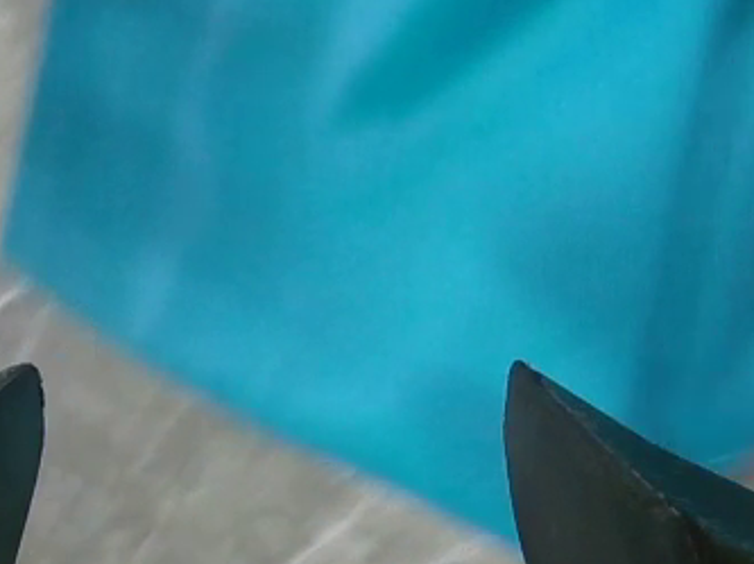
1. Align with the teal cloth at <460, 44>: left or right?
right
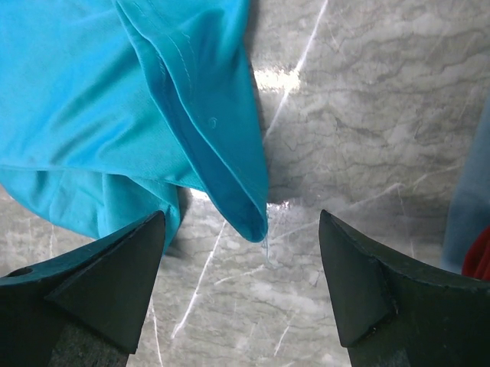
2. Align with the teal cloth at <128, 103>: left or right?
left
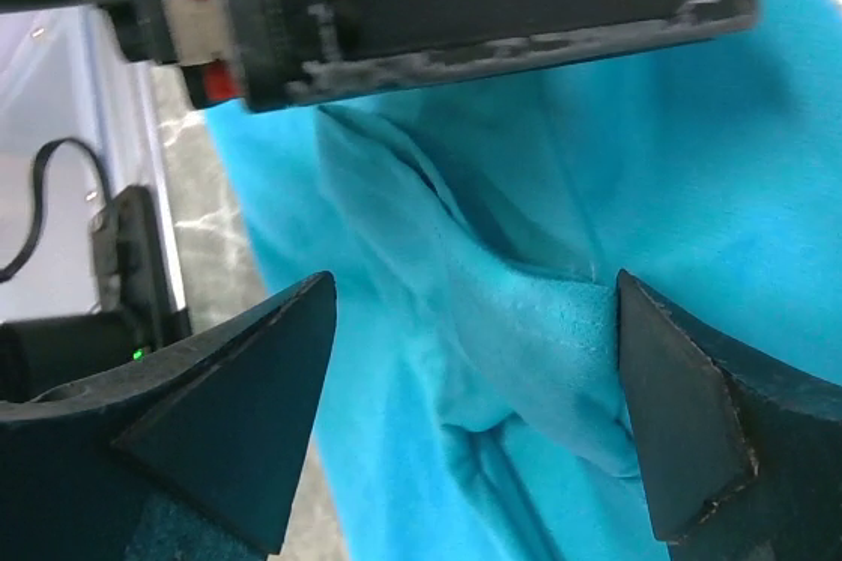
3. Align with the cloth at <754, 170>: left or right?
right
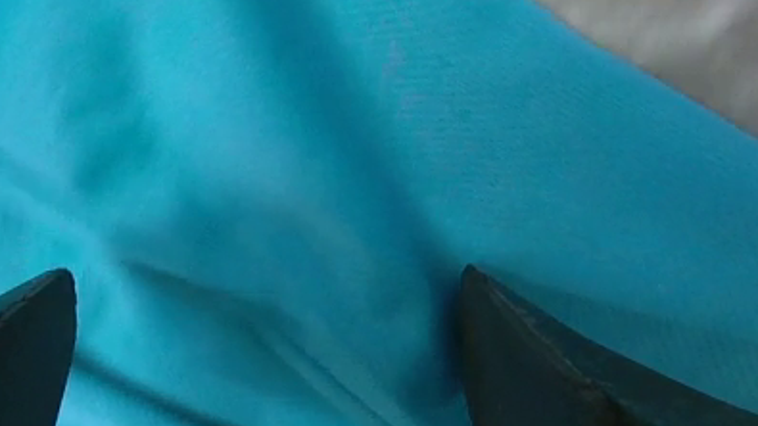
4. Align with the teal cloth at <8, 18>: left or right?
left
